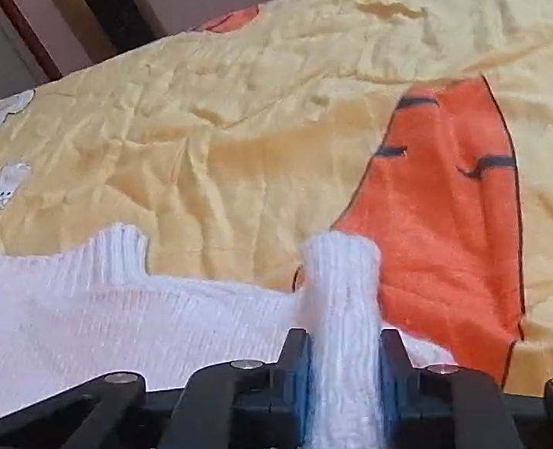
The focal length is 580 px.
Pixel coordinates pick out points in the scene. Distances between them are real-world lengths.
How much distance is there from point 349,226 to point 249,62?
20.0cm

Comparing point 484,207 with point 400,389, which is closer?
point 400,389

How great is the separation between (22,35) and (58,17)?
0.406 feet

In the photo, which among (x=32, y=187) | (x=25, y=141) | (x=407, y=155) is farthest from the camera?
(x=25, y=141)

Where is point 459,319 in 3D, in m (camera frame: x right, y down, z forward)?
(0.058, 0.031, 0.176)

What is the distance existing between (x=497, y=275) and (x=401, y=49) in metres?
0.183

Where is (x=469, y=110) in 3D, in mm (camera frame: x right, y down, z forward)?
(87, -52, 248)

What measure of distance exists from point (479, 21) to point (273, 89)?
13.2 centimetres

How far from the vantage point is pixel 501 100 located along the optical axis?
24.4 centimetres

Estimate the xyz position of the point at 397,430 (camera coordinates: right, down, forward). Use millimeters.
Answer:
(20, 35, 93)

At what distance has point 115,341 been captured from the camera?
0.636 feet

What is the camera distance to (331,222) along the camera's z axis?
24.1 cm

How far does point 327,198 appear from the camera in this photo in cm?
25.3

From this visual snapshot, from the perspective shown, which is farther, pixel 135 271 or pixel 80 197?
pixel 80 197

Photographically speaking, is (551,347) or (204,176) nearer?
(551,347)

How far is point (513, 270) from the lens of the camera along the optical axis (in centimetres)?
17.8

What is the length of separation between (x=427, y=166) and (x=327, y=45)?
16.3 cm

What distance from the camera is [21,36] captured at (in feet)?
4.732

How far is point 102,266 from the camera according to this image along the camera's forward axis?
0.263m

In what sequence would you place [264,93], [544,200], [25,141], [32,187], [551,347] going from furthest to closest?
[25,141] → [32,187] → [264,93] → [544,200] → [551,347]

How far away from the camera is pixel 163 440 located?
0.242ft

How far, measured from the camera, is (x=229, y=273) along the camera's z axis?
0.247 meters
